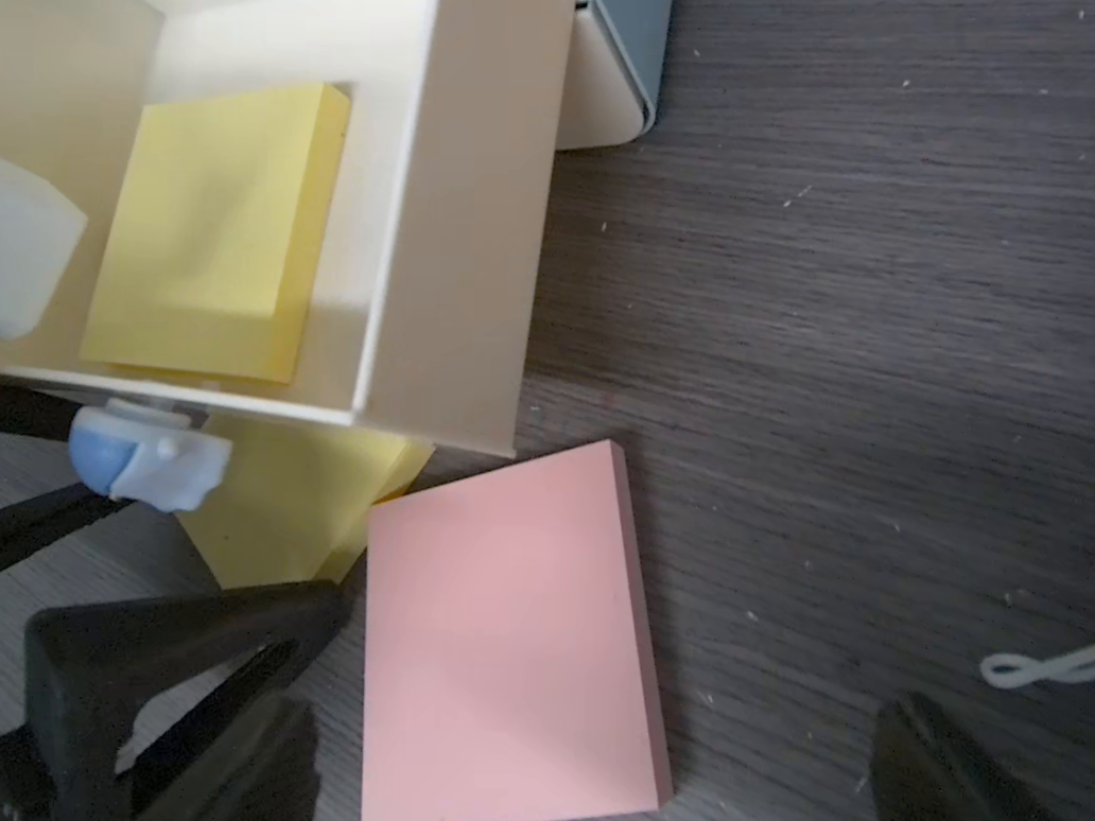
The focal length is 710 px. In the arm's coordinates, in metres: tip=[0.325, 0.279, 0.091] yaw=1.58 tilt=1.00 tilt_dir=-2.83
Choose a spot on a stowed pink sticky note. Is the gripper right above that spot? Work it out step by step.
Stowed pink sticky note: pixel (513, 727)
Where the gripper would land: (752, 720)
Error right in the image ≈ -0.054 m
Error up in the image ≈ -0.002 m
Image right, in the arm's axes = (cos(yaw), sin(yaw)) = (cos(1.58), sin(1.58)) = (-0.009, 1.000)
Image up, in the arm's axes = (-sin(yaw), cos(yaw)) = (-1.000, -0.009)
Move = error right × image right + error up × image up = -0.054 × (-0.009, 1.000) + (-0.002) × (-1.000, -0.009) = (0.002, -0.054) m
Target = tip + move = (0.325, 0.279) + (0.002, -0.054) = (0.327, 0.225) m
Distance to move = √(0.002² + (-0.054)²) = 0.054 m
Lined up (within 0.02 m)? 0.054 ≥ 0.02, so no
